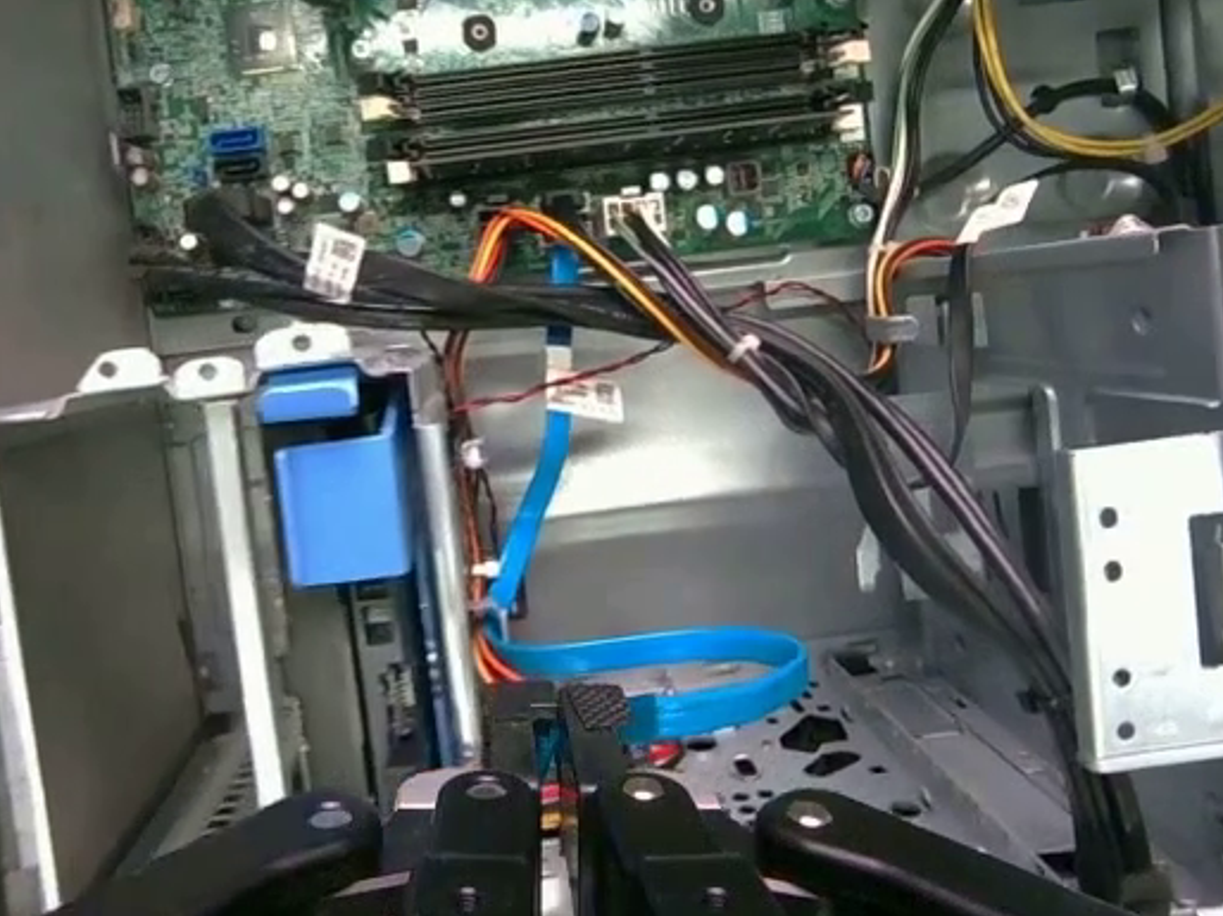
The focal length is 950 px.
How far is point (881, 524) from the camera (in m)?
0.217
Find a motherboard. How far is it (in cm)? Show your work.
Location: (410, 8)
Edges: (110, 27), (862, 27)
Size in the image = 862 - 110 = 752 px
Physical size: about 24.5 cm
Depth = focal length * physical size / size in the image = 950 * 24.5 / 752 = 31.0 cm
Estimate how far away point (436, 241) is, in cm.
31.1
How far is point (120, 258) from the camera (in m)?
0.288
